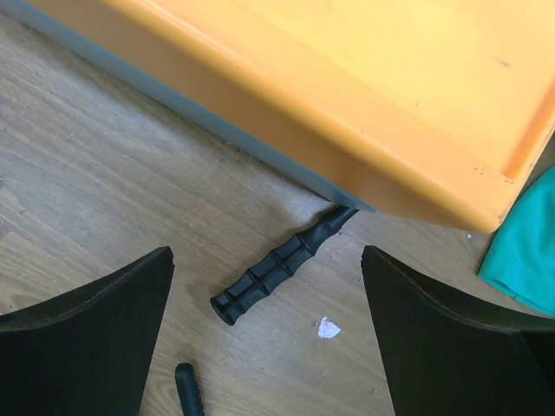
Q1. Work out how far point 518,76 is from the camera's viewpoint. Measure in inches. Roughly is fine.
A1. 4 in

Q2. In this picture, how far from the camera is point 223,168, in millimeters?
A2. 226 mm

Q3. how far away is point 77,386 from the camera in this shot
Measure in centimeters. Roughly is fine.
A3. 8 cm

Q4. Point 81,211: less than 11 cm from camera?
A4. no

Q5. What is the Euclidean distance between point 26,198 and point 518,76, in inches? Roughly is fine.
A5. 10 in

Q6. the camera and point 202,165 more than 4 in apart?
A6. yes

